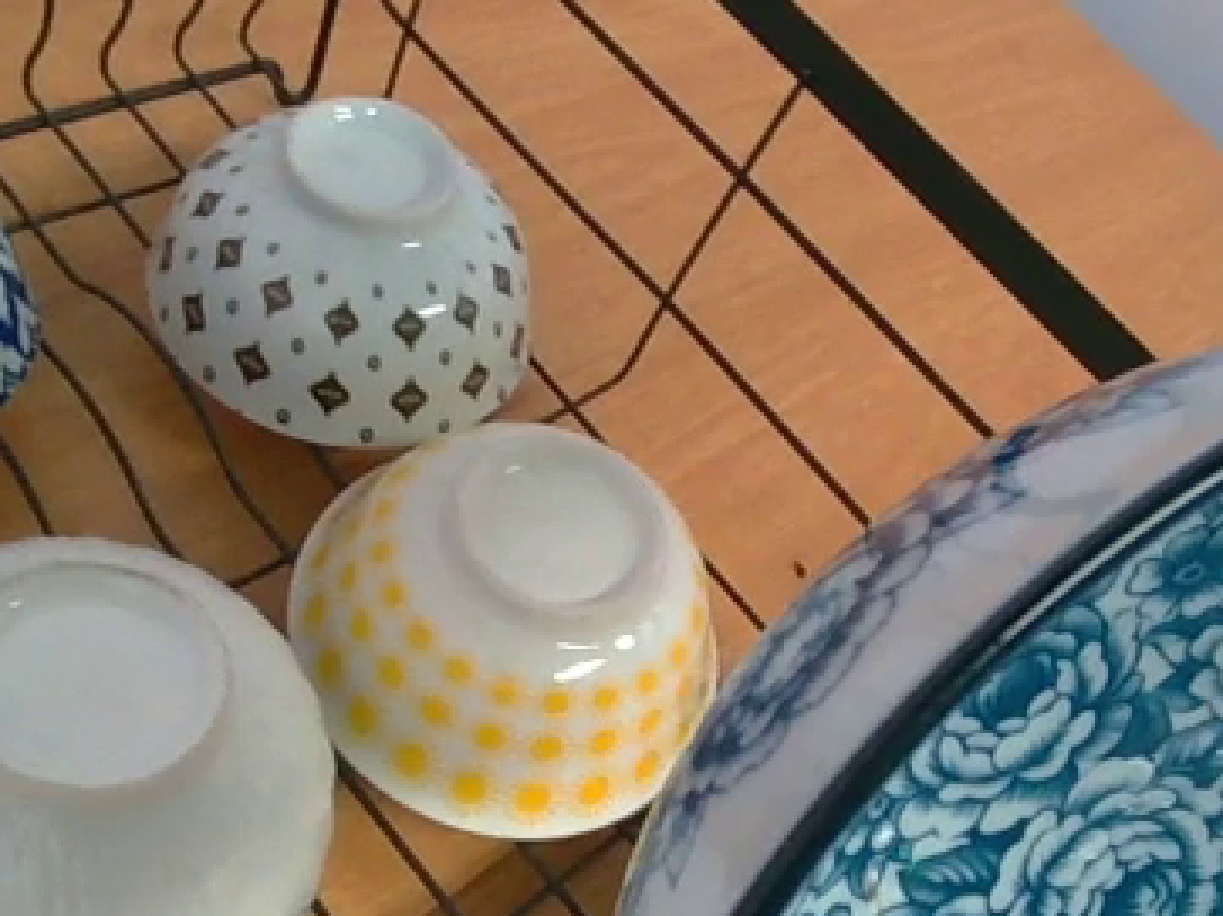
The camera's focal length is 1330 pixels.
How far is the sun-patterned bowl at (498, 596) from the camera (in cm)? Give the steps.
Real span ≈ 10.4 cm
Opposite edges: (430, 446), (591, 825)
Span in the image = √((591 - 430)² + (825 - 446)²) = 412 px
Depth = focal length · real span / span in the image = 1330 · 10.4 / 412 = 33.6 cm
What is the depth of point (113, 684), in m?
0.255
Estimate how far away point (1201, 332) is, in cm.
61.1
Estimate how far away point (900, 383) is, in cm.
51.8
